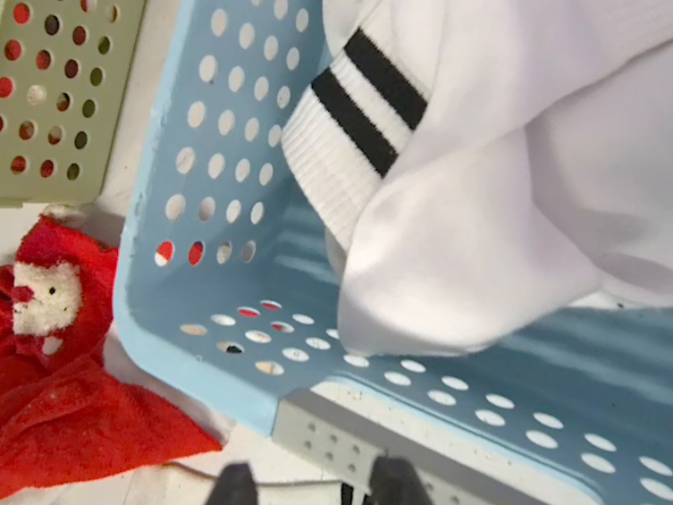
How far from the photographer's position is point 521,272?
0.503 feet

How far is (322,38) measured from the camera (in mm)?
245

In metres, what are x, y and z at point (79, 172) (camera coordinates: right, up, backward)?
(-0.126, 0.038, -0.288)

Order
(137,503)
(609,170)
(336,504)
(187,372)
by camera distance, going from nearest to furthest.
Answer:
(609,170)
(187,372)
(336,504)
(137,503)

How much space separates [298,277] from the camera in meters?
0.26

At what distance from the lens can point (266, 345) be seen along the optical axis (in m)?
0.20

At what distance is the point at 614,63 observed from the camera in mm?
159

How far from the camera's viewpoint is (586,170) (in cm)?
15.7

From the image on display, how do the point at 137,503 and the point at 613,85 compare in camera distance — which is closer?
the point at 613,85

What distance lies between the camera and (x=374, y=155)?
8.17 inches

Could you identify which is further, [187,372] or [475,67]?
[187,372]

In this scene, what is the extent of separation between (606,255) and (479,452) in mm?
58

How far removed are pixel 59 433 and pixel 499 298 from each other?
0.602ft

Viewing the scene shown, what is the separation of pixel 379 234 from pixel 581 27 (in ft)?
0.26

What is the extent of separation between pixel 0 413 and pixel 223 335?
119 mm

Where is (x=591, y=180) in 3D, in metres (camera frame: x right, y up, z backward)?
(0.065, 0.018, -0.157)

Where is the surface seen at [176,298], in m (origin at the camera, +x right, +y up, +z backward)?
(-0.055, -0.013, -0.207)

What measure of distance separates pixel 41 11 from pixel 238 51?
10.3cm

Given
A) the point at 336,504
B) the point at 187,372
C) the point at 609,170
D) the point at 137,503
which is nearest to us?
the point at 609,170

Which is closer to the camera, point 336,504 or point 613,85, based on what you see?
point 613,85

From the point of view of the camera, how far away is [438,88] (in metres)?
0.17

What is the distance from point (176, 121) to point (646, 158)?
0.13m

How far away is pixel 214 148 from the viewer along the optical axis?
206 millimetres
